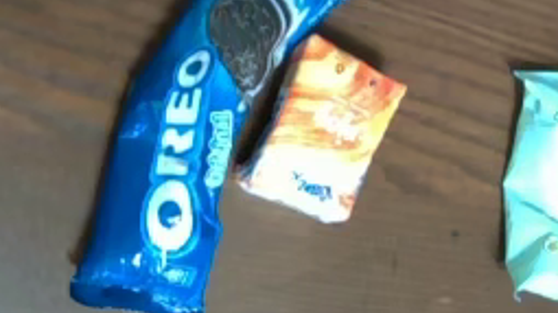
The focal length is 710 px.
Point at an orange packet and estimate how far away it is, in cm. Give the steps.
Pixel: (338, 99)
Edges: (288, 204), (359, 60)
Apparent span = sqrt((359 - 288)^2 + (204 - 60)^2) = 161 px
True span ≈ 7.1 cm
Depth = focal length * true span / apparent span = 710 * 7.1 / 161 = 31.3 cm
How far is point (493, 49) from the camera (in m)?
0.37
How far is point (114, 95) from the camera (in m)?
0.32
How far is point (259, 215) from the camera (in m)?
0.34
